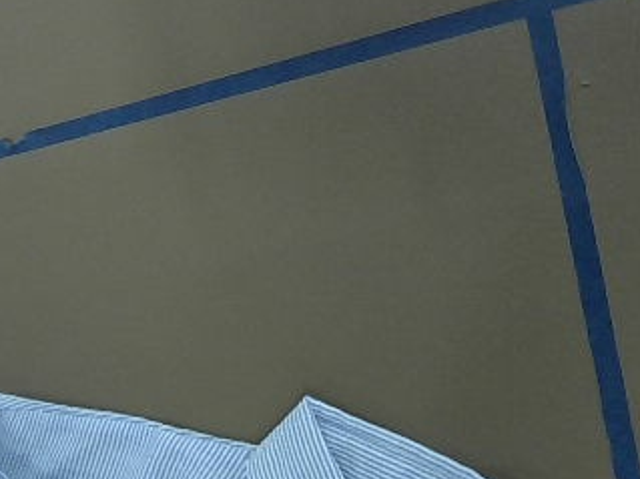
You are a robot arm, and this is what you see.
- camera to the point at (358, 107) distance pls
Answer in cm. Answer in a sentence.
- Along the camera's viewing axis, the point at (358, 107) is 41.1 cm out.
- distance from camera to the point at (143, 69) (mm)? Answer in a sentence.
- The point at (143, 69) appears at a camera distance of 443 mm.
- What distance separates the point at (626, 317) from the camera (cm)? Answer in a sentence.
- The point at (626, 317) sits 37.9 cm from the camera.
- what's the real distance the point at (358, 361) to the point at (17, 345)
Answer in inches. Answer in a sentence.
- The point at (17, 345) lies at a distance from the point at (358, 361) of about 7.1 in.
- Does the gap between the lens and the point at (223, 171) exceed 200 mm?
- Yes
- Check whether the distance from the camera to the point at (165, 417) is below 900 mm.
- Yes
